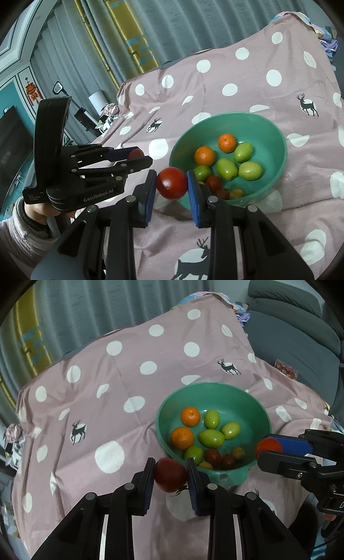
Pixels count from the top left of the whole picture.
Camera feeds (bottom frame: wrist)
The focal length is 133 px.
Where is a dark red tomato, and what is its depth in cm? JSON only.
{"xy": [171, 474], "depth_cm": 10.0}
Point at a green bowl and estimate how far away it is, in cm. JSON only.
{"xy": [256, 407], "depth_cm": 22.4}
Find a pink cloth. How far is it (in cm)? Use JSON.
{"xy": [129, 377], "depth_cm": 46.5}
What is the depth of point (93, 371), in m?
0.437
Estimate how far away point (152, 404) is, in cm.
36.6
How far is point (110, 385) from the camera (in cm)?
44.6
